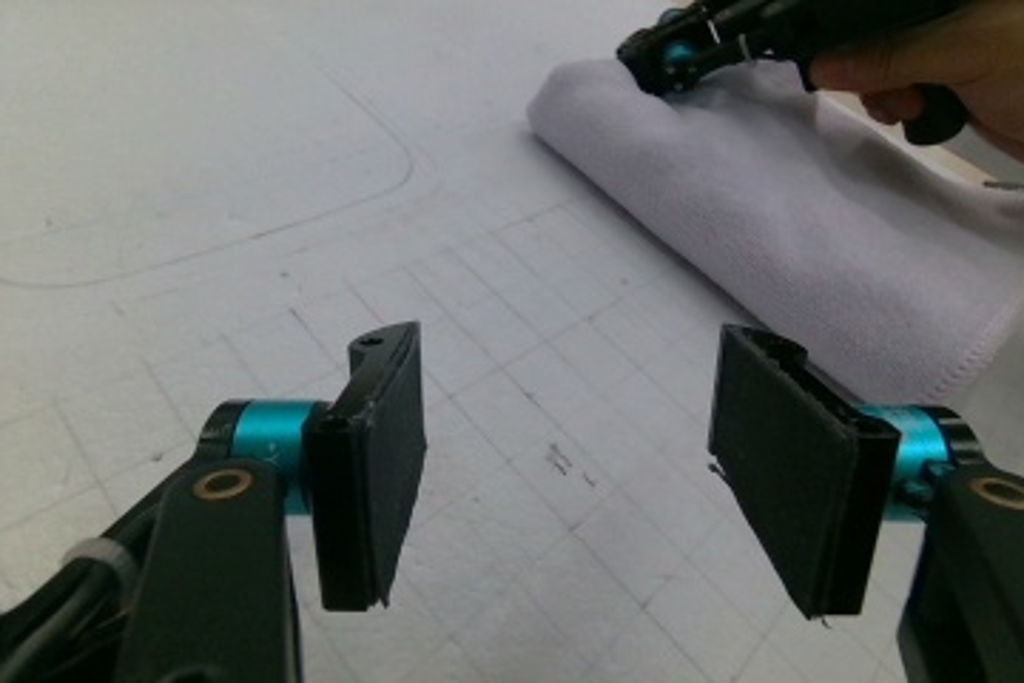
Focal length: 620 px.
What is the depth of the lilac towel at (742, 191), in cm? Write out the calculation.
Real size ≈ 18.8 cm
Opposite edges: (539, 94), (1013, 322)
Apparent size = √((1013 - 539)² + (322 - 94)²) = 526 px
Distance from the camera = focal length × real size / apparent size = 620 × 18.8 / 526 = 22.2 cm
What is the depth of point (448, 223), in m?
0.22
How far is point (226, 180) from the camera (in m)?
0.20
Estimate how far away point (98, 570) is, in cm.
6.3
